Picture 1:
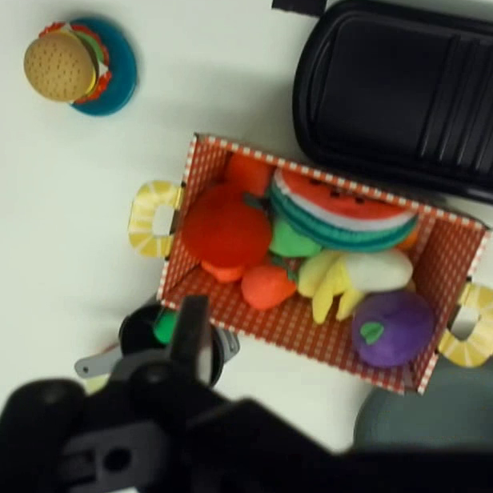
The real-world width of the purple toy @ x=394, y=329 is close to 8 cm.
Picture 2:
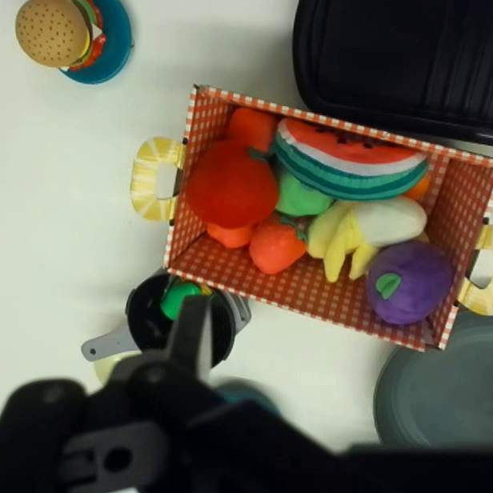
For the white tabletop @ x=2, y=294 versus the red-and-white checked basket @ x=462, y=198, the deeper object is the white tabletop.
